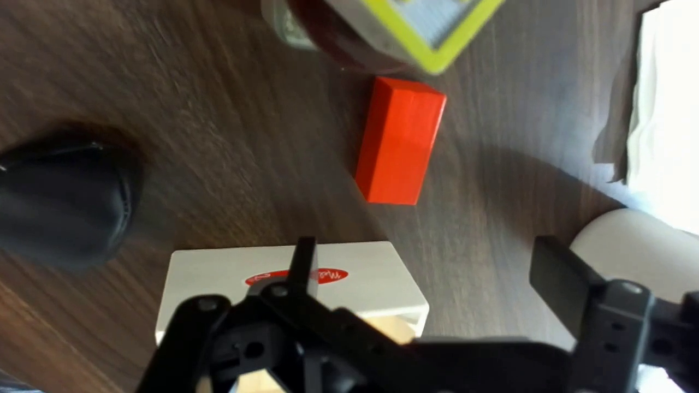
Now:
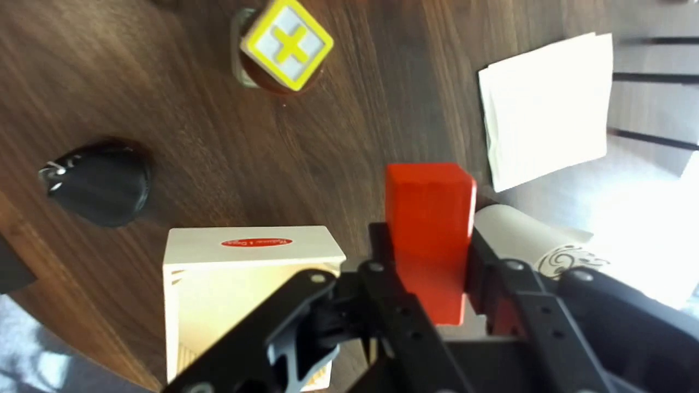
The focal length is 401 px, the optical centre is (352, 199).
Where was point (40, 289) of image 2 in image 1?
[2, 329]
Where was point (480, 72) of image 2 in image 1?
[646, 14]
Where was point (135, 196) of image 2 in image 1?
[108, 225]
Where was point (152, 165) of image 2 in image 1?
[141, 164]
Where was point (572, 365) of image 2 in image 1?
on the gripper
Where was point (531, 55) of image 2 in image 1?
out of view
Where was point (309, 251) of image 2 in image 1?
[375, 294]
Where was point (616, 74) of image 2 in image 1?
out of view
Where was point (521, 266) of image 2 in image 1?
on the gripper
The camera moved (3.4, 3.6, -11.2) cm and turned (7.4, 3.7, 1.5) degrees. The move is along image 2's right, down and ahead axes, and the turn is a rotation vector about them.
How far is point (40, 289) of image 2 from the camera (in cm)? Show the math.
Same point in image 1: (2, 329)
Lens distortion: small
With the camera's turn undone = (2, 329) rotated by (-7.4, -3.7, -1.5) degrees = (-64, 411)
Shift in y = 411 - 289 = 122 px
Pixels from centre = 411 - 199 = 212 px
Depth = (focal length * move down - pixels from centre * move ahead) / shift = (401 * 3.6 - 212 * (-11.2)) / 122 = (1443.6 - (-2374.4)) / 122 = 3818 / 122 = 31.3 cm
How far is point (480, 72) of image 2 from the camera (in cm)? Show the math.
Same point in image 1: (646, 14)
Lens distortion: small
With the camera's turn undone = (646, 14) rotated by (-7.4, -3.7, -1.5) degrees = (591, 73)
Shift in x = 591 - 480 = 111 px
Pixels from centre = 591 - 352 = 239 px
Depth = (focal length * move right - pixels from centre * move ahead) / shift = (401 * 3.4 - 239 * (-11.2)) / 111 = (1363.4 - (-2676.8)) / 111 = 4040.2 / 111 = 36.4 cm
